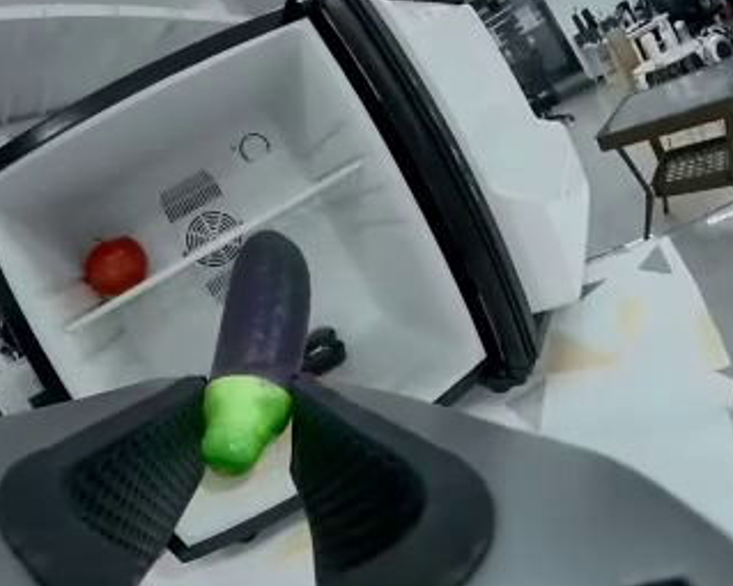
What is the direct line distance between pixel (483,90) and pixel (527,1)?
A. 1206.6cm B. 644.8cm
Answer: B
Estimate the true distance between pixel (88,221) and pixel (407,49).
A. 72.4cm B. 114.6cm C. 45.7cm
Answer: C
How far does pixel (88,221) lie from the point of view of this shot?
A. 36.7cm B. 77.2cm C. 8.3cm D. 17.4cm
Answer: A
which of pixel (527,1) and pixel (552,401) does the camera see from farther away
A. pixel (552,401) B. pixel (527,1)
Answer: B
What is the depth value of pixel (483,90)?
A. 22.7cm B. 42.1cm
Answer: B
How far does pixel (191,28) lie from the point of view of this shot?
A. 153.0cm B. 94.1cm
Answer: B
